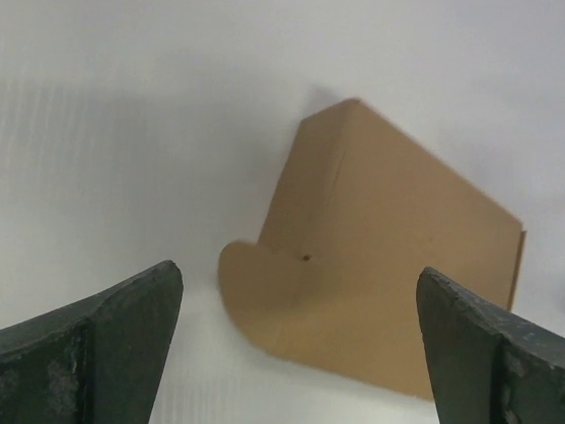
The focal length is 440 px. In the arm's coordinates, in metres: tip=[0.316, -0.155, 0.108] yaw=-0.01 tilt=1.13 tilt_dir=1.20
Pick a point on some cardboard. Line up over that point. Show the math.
Cardboard: pixel (377, 215)
Going straight down, the gripper lands at: (218, 269)
Error right in the image ≈ 0.084 m
Error up in the image ≈ 0.031 m
Image right, in the arm's axes = (cos(yaw), sin(yaw)) = (cos(-0.01), sin(-0.01)) = (1.000, -0.010)
Image up, in the arm's axes = (-sin(yaw), cos(yaw)) = (0.010, 1.000)
Move = error right · image right + error up · image up = 0.084 · (1.000, -0.010) + 0.031 · (0.010, 1.000) = (0.084, 0.030) m
Target = tip + move = (0.316, -0.155) + (0.084, 0.030) = (0.400, -0.125) m
Distance to move = √(0.084² + 0.030²) = 0.089 m
Lined up already (within 0.02 m)? 0.089 ≥ 0.02, so no
